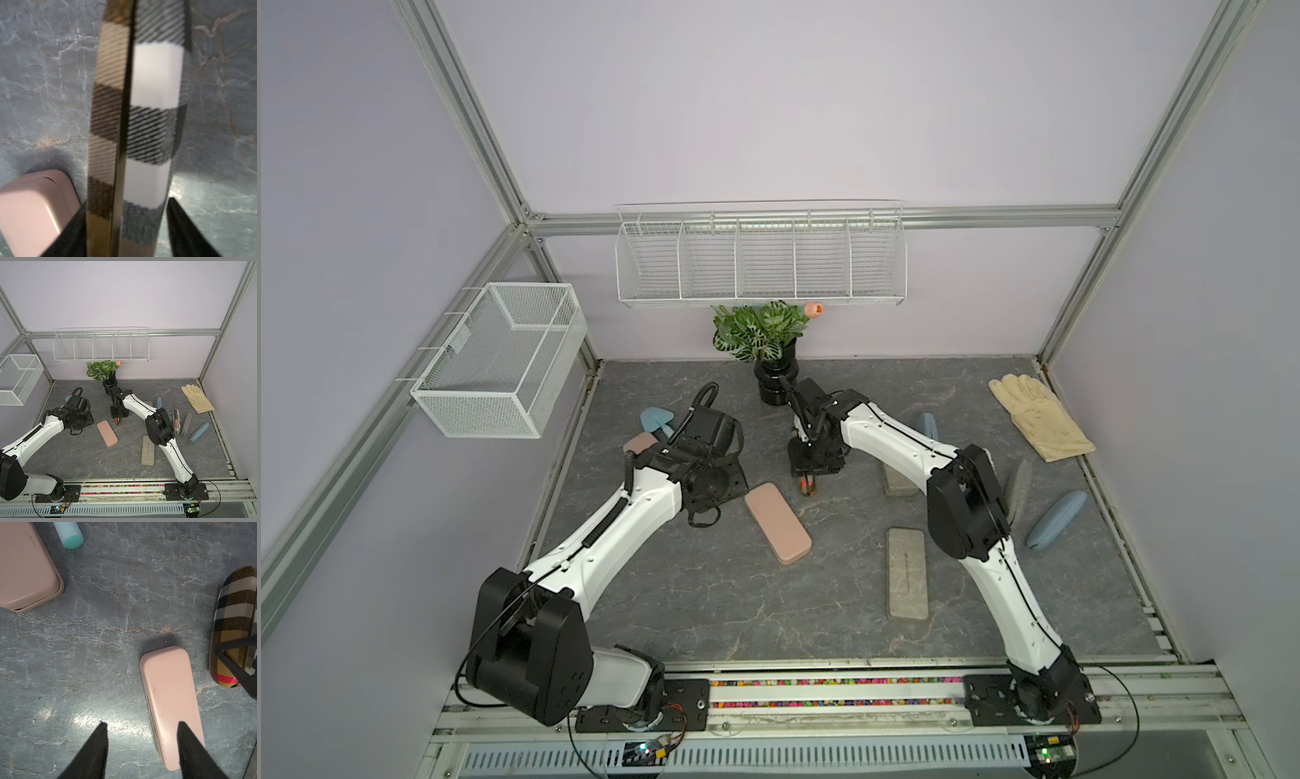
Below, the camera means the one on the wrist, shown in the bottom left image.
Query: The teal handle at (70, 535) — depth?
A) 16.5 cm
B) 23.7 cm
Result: A
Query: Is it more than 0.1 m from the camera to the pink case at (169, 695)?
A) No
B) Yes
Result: B
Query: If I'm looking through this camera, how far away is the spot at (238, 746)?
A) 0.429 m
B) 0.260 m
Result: B
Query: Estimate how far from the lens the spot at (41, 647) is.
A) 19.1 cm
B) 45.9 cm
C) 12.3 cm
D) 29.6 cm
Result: A
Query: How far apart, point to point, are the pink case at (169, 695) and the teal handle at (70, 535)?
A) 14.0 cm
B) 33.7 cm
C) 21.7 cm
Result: C
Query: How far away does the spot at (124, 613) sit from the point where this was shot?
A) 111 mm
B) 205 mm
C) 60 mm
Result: B
